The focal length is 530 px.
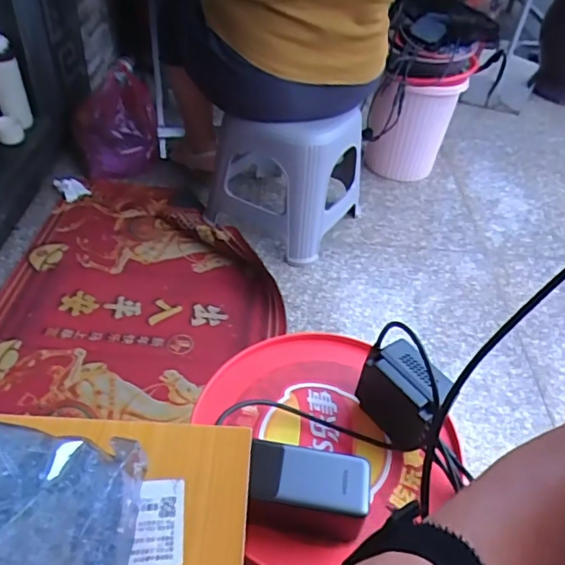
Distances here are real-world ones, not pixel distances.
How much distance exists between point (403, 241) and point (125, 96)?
0.758 meters

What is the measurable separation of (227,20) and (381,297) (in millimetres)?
628

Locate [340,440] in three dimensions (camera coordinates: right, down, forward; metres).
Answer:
(0.056, 0.153, 0.518)

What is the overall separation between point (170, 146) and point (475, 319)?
917 millimetres

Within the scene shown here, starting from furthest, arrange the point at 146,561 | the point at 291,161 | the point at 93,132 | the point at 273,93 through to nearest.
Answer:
the point at 93,132, the point at 291,161, the point at 273,93, the point at 146,561

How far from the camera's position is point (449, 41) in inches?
50.28

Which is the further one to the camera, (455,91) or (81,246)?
(455,91)

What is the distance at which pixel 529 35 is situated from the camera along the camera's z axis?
8.099ft

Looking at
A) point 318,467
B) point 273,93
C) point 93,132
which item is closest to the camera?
point 318,467

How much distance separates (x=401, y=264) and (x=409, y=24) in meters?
0.560

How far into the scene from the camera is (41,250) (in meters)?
1.178

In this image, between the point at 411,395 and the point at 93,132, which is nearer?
the point at 411,395

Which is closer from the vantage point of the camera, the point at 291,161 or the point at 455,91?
the point at 291,161

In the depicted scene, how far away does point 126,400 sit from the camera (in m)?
0.925

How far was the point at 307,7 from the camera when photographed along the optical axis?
0.853 m

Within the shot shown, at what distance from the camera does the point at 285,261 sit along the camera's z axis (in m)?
1.227

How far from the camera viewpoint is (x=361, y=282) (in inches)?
47.38

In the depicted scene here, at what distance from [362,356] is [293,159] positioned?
23.76 inches

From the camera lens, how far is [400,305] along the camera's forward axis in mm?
1164

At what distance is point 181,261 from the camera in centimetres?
121.1

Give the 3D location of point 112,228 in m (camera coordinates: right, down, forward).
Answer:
(-0.410, -0.129, 1.287)

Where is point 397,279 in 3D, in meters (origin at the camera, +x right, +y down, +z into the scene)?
(0.262, -0.007, 1.219)

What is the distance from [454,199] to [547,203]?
0.891 feet
